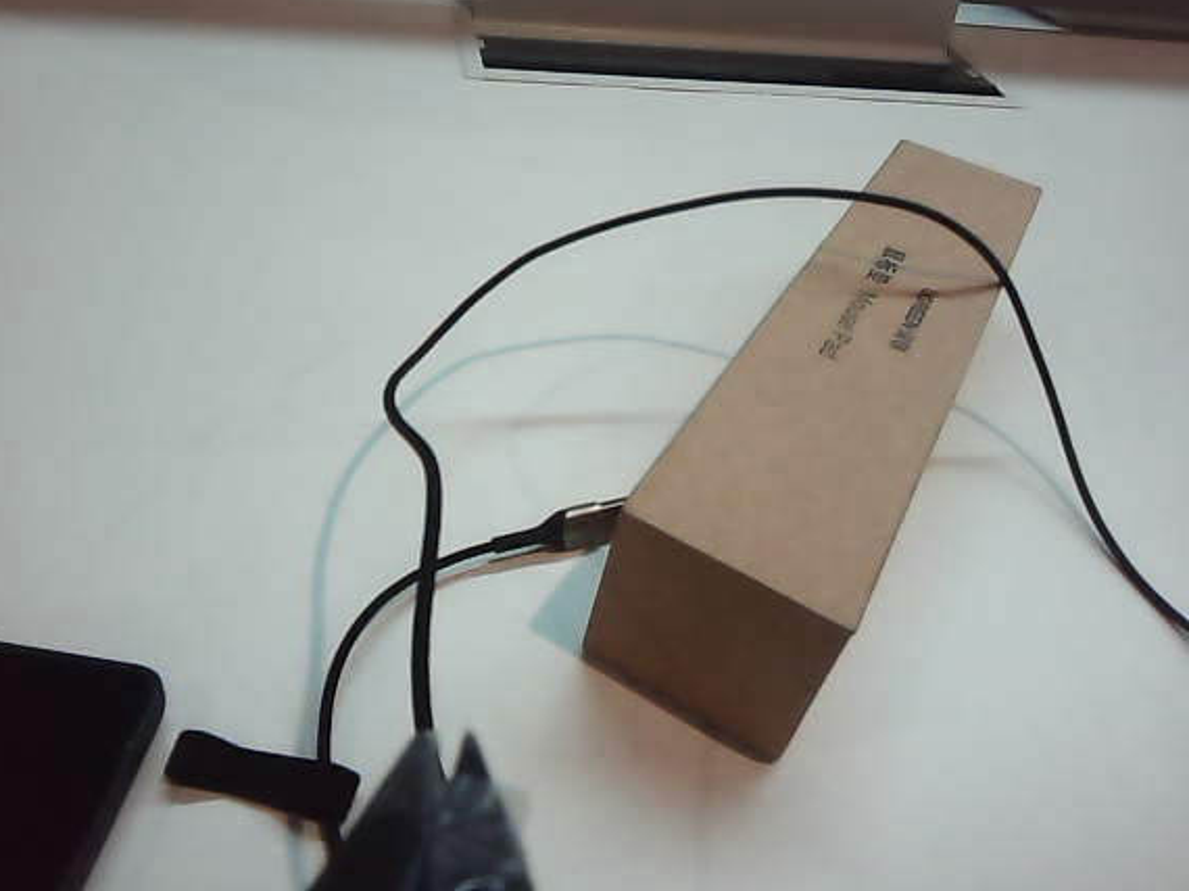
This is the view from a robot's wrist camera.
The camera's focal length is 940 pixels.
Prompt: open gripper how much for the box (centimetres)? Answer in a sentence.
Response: It's about 6.4 cm across.

